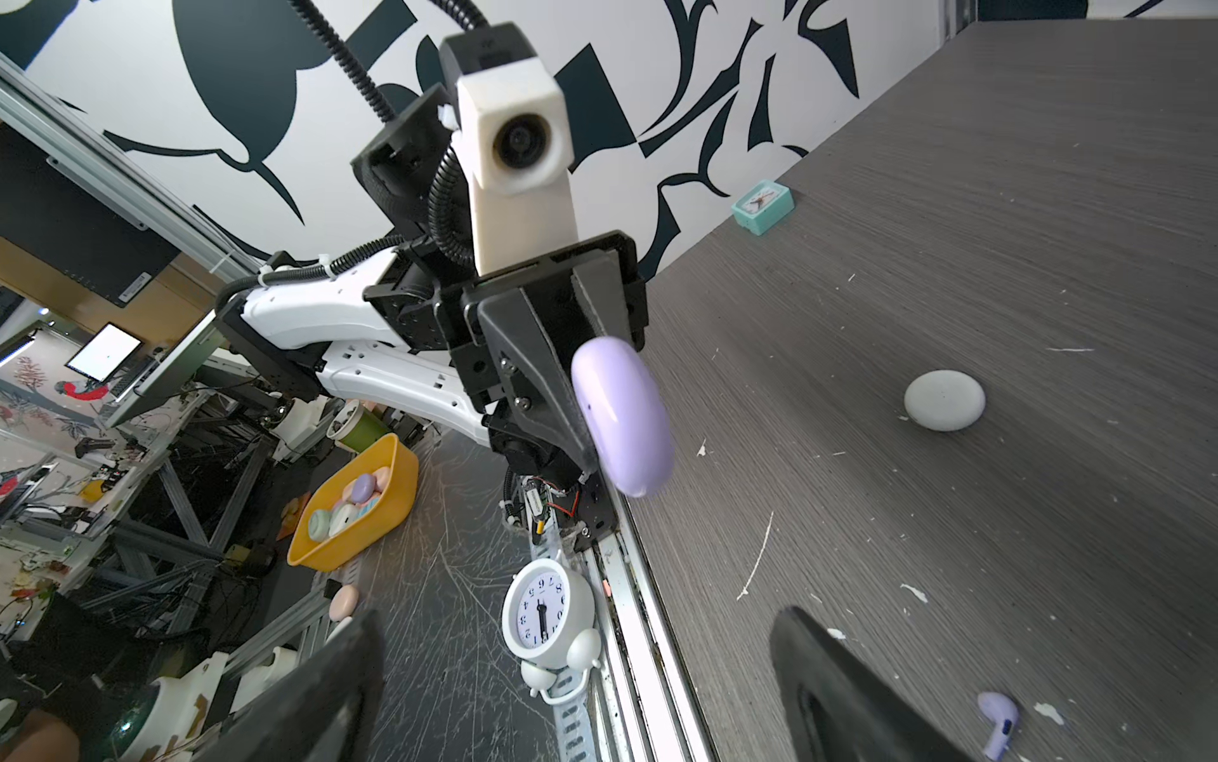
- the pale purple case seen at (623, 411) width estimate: 23 millimetres
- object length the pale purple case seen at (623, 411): 48 millimetres
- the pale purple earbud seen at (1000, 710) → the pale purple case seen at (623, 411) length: 301 millimetres
